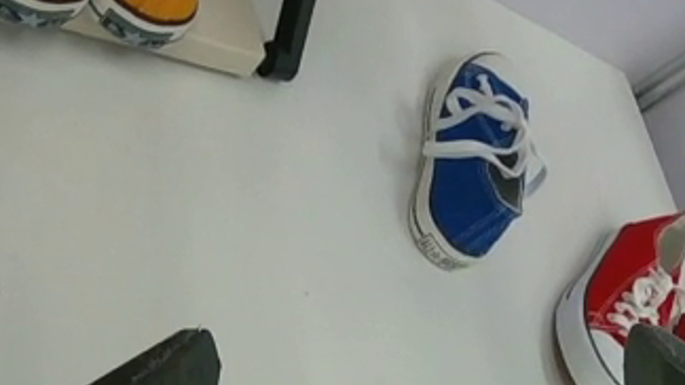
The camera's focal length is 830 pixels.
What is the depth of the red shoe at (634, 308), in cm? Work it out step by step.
Physical size ~ 8.8 cm
Opposite edges: (580, 279), (669, 327)
Apparent size = sqrt((669 - 580)**2 + (327 - 279)**2) = 101 px
Distance from the camera = focal length * physical size / apparent size = 830 * 8.8 / 101 = 72.3 cm
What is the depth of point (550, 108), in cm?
86.9
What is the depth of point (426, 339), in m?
0.57
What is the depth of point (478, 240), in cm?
60.1
